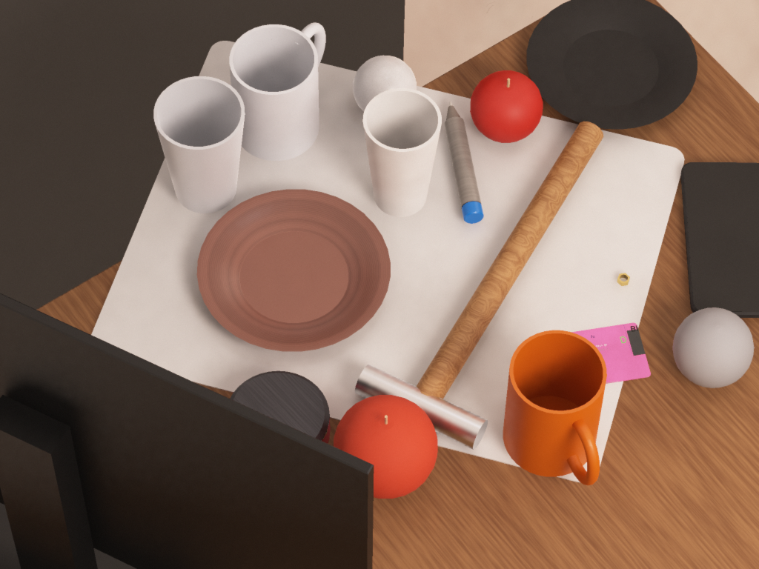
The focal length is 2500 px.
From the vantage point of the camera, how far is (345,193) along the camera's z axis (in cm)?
219.2

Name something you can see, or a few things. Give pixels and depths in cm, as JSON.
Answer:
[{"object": "mug", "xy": [555, 386], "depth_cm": 206.5}]

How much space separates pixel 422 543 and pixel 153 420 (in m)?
0.40

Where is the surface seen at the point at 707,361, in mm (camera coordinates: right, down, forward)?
(268, 63, 2042)

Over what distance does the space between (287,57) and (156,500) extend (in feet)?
1.82

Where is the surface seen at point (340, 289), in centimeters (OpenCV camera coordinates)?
(-3.3, 0.4, 213.4)

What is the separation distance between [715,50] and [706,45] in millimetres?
14

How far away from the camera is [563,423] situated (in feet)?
6.46

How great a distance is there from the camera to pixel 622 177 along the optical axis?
2.20 m

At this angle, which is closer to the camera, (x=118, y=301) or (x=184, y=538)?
(x=184, y=538)

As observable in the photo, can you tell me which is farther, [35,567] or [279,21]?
[279,21]

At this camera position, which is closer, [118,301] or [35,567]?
[35,567]

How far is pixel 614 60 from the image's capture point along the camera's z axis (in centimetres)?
226.8

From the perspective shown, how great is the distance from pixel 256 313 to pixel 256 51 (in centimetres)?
23.9

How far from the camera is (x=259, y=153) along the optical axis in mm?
2205

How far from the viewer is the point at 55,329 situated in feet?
5.38

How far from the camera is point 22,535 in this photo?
1884 millimetres

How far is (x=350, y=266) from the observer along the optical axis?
7.037 ft
